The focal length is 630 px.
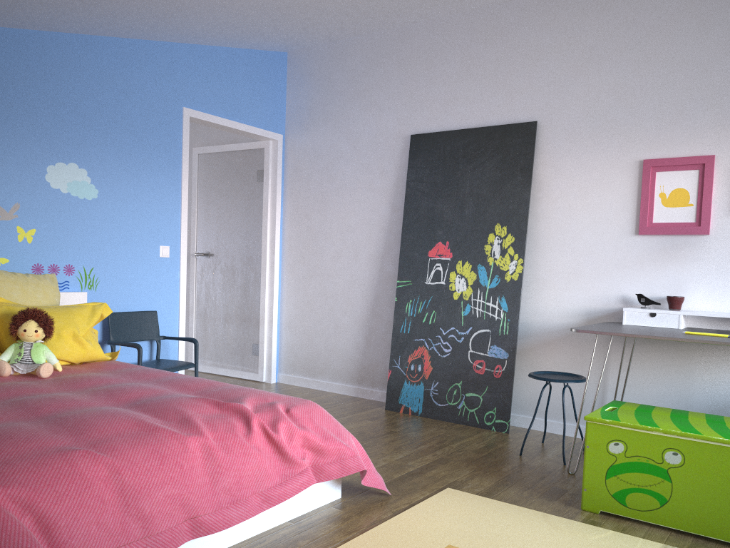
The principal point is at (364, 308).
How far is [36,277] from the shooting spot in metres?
3.53

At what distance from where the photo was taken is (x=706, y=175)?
353 cm

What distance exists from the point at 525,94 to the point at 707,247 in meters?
1.50

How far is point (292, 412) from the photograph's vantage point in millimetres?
2584

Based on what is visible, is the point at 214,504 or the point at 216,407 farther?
the point at 216,407

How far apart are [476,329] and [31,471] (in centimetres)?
299

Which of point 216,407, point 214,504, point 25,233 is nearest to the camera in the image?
point 214,504

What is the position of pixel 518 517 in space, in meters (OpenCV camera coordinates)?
(0.64, 0.87, 2.64)

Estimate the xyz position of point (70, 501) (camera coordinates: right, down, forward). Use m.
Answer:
(-0.82, 0.54, 1.76)

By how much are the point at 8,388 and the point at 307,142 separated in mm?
3328

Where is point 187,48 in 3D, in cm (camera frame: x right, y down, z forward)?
(-127, -187, 454)

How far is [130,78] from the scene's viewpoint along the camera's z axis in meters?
4.18

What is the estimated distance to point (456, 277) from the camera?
4336mm

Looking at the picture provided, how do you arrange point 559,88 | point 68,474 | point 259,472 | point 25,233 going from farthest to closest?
point 559,88, point 25,233, point 259,472, point 68,474

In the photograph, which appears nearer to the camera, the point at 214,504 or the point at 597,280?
the point at 214,504

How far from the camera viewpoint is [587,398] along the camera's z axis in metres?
3.97

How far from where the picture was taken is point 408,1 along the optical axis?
12.8 feet

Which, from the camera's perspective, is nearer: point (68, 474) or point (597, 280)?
point (68, 474)

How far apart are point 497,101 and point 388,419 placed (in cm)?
228

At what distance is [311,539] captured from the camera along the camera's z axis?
7.77 feet

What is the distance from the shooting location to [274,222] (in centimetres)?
538

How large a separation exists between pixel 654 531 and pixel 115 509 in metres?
2.06

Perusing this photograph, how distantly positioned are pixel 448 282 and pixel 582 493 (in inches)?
75.9
